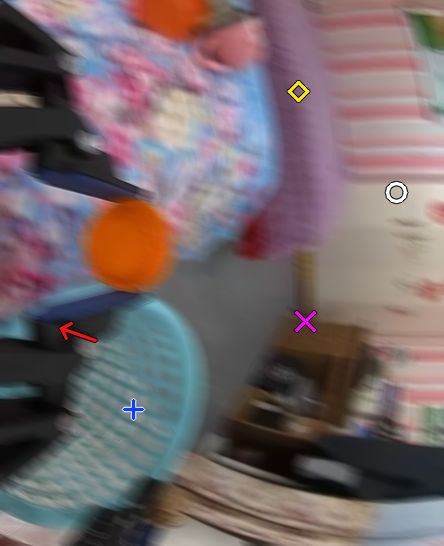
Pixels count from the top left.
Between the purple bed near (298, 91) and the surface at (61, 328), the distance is 40 inches.
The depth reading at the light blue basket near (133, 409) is 12 inches.
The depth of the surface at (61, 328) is 3 inches.
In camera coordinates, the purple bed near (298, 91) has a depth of 31 inches.
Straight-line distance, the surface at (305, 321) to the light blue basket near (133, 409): 84 inches.
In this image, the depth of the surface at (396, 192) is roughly 73 inches.
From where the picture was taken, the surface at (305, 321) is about 89 inches away.
